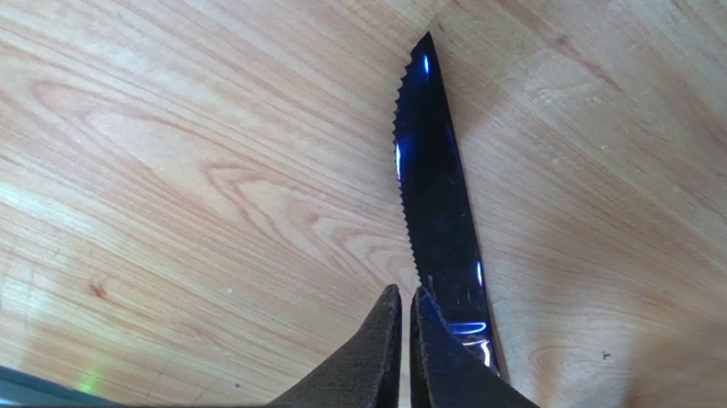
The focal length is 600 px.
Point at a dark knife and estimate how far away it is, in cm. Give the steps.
Position in the image: (434, 199)
Opposite edges: (406, 218), (468, 204)
Size in the image = sqrt((468 - 406)^2 + (218 - 204)^2) = 64 px
Real size ≈ 1.7 cm
Depth = focal length * real size / size in the image = 600 * 1.7 / 64 = 15.9 cm
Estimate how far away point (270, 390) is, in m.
0.251
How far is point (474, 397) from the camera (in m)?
0.081
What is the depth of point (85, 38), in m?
0.128
